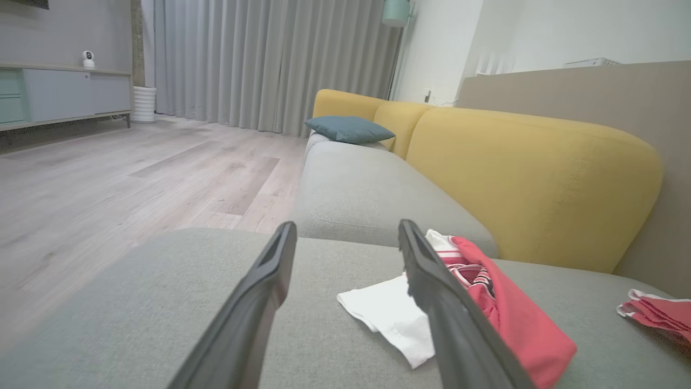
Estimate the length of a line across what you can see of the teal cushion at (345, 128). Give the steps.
Actual span ≈ 64.5 cm
Edge pixels: (305, 123), (395, 135)
Span in the image = √((395 − 305)² + (135 − 123)²) = 91 px
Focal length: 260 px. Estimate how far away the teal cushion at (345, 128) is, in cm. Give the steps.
Distance = focal length × actual span ÷ span in the image = 260 × 64.5 ÷ 91 = 184.3 cm
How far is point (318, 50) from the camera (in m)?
3.335
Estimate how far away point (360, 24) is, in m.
3.267
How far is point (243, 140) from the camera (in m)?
2.813
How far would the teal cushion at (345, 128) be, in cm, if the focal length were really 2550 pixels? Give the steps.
Distance = focal length × actual span ÷ span in the image = 2550 × 64.5 ÷ 91 = 1807.4 cm
